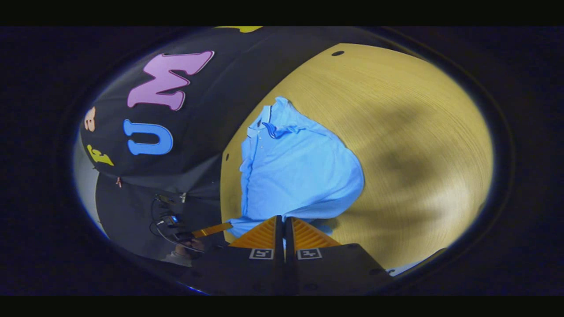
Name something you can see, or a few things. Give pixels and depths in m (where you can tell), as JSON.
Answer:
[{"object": "table", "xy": [418, 132]}, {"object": "shirt", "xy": [295, 176], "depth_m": 0.299}]

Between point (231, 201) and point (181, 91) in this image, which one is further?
point (231, 201)

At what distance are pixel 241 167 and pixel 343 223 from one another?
393 mm

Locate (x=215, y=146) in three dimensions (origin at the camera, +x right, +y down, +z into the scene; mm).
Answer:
(-429, -113, 817)

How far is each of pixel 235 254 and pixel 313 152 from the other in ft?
0.80

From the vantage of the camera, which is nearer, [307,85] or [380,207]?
[380,207]

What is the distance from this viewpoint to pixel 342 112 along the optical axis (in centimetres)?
23.7

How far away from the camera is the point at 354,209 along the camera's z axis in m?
0.18

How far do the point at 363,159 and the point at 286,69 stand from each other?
0.54 meters

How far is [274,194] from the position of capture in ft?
1.14

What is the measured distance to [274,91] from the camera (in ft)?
1.72

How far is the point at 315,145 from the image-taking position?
0.894 feet

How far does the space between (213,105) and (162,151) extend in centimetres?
42.0

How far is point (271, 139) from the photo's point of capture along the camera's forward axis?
1.362 ft

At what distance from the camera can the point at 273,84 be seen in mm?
549

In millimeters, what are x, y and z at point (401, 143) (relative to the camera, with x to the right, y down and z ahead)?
(165, -30, 143)

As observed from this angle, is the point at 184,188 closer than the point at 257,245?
No

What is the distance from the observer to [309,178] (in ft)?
0.87
